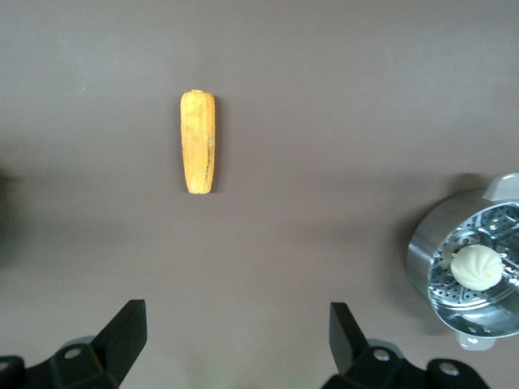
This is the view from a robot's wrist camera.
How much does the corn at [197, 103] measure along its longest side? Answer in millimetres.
152 mm
